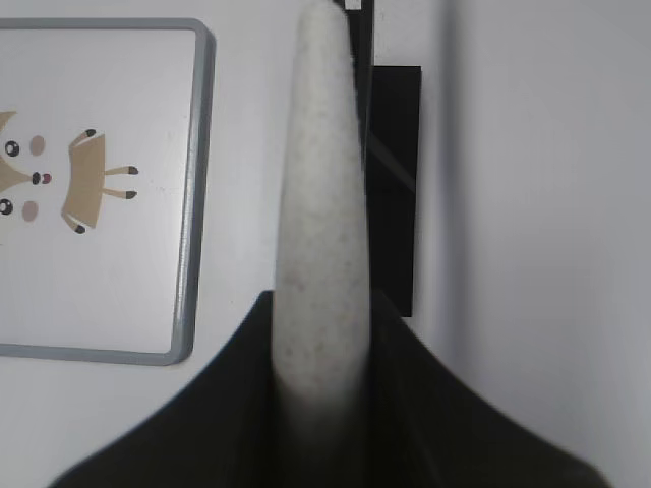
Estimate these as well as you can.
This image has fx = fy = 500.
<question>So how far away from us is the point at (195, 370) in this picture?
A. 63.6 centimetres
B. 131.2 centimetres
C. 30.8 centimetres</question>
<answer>C</answer>
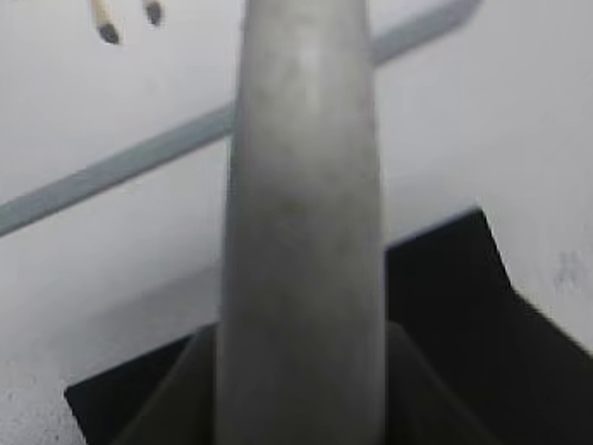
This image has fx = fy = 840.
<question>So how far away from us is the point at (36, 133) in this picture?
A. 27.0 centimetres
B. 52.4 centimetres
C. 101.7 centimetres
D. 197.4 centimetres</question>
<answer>A</answer>
